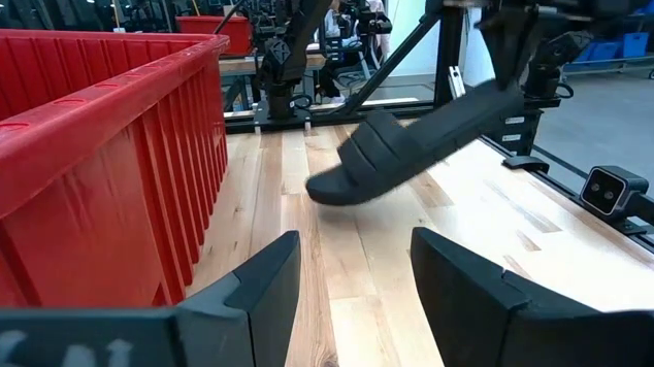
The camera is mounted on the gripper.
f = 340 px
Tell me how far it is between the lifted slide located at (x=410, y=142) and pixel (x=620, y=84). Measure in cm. 520.3 cm.
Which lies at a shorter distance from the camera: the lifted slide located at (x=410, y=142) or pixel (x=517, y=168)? The lifted slide located at (x=410, y=142).
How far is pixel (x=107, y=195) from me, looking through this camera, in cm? 15.5 cm.
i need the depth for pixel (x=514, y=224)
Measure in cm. 38.4 cm.
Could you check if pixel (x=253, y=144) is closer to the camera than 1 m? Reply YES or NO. YES.
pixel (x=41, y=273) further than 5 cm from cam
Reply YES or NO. YES.
